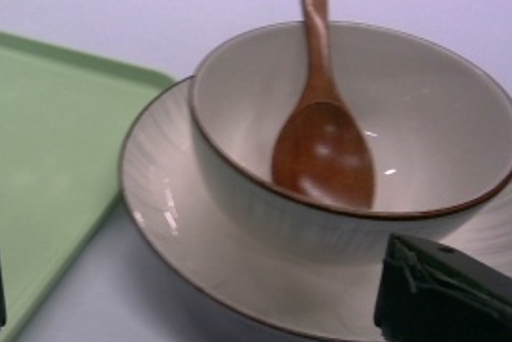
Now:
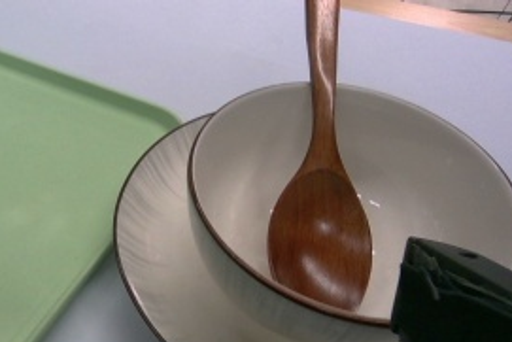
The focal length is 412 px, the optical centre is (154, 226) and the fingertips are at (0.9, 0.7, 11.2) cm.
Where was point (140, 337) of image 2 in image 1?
[149, 277]
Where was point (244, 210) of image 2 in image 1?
[246, 151]
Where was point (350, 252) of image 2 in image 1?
[353, 176]
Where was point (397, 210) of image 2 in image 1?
[396, 140]
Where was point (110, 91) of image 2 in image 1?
[104, 59]
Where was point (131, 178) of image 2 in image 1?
[133, 131]
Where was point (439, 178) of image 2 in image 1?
[435, 103]
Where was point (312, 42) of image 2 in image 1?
out of view
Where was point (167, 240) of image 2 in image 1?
[171, 188]
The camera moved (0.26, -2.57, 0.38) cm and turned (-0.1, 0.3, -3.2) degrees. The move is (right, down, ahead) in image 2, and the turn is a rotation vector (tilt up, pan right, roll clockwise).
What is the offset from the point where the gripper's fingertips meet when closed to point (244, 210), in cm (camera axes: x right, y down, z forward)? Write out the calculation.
Same point in image 1: (246, 151)
Lens distortion: small
Corrected for the turn = (246, 151) rotated by (0.1, -0.3, 3.2) degrees = (248, 156)
Disparity in y = 156 - 210 = -54 px
Pixels from centre = 156 - 226 = -70 px
Depth = (focal length * move down - pixels from centre * move ahead) / disparity = (412 * (-2.57) - (-70) * 0.38) / (-54) = (-1058.84 - (-26.6)) / (-54) = -1032.24 / (-54) = 19.1 cm
Right of the camera = (x - centre x) * depth / focal length = (244 - 154) * 19.1 / 412 = 4.2 cm
Down from the camera = (y - centre y) * depth / focal length = (210 - 226) * 19.1 / 412 = -0.7 cm
From the fingertips = (right, down, depth) - fingertips = (4.2, -0.7, 19.1) - (0.9, 0.7, 11.2) = (3.3, -1.4, 7.9) cm
Is that point where the fingertips would close? no
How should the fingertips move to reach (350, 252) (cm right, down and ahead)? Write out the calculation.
Same point in image 1: (353, 176)
Lens distortion: small
Corrected for the turn = (353, 176) rotated by (0.1, -0.3, 3.2) degrees = (353, 186)
Disparity in y = 186 - 252 = -66 px
Pixels from centre = 186 - 226 = -40 px
Depth = (focal length * move down - pixels from centre * move ahead) / disparity = (412 * (-2.57) - (-40) * 0.38) / (-66) = (-1058.84 - (-15.2)) / (-66) = -1043.64 / (-66) = 15.8 cm
Right of the camera = (x - centre x) * depth / focal length = (350 - 154) * 15.8 / 412 = 7.5 cm
Down from the camera = (y - centre y) * depth / focal length = (252 - 226) * 15.8 / 412 = 1.0 cm
From the fingertips = (right, down, depth) - fingertips = (7.5, 1.0, 15.8) - (0.9, 0.7, 11.2) = (6.6, 0.3, 4.6) cm
Is that point where the fingertips would close? no
